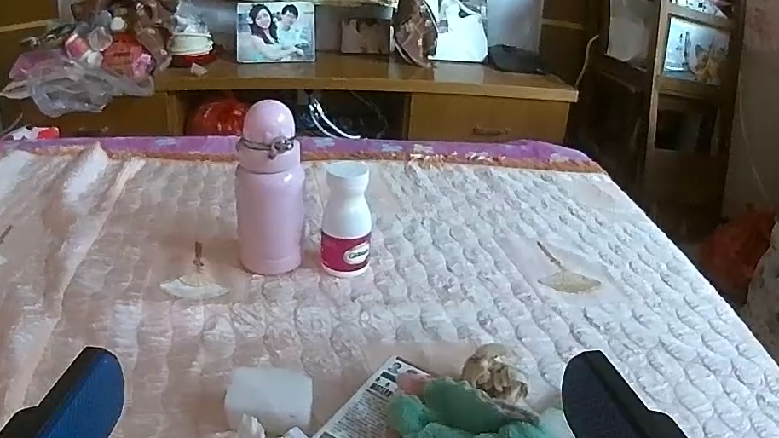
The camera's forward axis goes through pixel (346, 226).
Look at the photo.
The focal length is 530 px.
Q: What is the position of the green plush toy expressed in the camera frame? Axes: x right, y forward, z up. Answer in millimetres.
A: (78, 278, -129)
